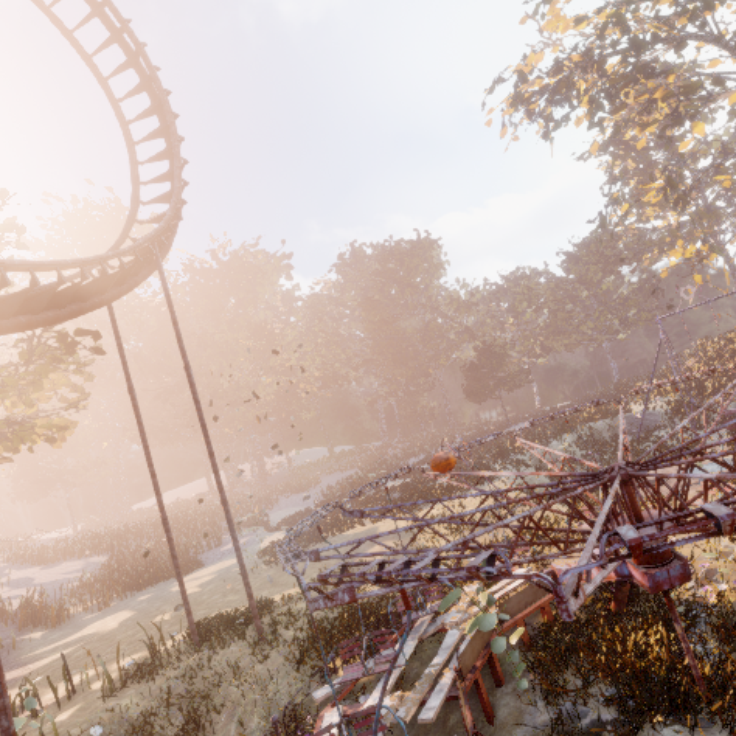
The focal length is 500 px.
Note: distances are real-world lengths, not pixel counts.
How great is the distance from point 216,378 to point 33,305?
51221 mm

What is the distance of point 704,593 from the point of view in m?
9.61

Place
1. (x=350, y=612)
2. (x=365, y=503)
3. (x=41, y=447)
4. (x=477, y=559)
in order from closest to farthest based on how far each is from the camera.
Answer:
(x=477, y=559) < (x=350, y=612) < (x=365, y=503) < (x=41, y=447)

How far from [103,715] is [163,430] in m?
47.4

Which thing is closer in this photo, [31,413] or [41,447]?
[31,413]

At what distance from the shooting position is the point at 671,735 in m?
6.53

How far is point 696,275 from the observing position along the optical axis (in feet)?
114

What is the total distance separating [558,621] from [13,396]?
974 inches

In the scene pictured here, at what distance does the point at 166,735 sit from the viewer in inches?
460

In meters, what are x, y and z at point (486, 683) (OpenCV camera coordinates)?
(2.22, 5.80, 9.26)

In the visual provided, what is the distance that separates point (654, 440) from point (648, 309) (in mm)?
37487

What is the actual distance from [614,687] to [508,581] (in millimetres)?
3752

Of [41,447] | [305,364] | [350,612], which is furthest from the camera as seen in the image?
[305,364]

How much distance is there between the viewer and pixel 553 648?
31.4 feet

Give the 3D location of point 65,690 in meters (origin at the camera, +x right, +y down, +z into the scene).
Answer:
(-8.32, 8.90, 14.52)

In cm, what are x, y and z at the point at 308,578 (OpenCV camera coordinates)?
(-223, 804, 1951)

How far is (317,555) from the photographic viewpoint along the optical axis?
23.5 ft

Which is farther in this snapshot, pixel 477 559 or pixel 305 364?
pixel 305 364

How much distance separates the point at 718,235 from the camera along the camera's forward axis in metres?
50.7

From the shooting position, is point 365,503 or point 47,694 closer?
point 47,694

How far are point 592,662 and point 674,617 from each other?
222 cm

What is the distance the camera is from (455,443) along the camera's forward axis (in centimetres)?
5248

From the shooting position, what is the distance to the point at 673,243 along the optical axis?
49553 mm
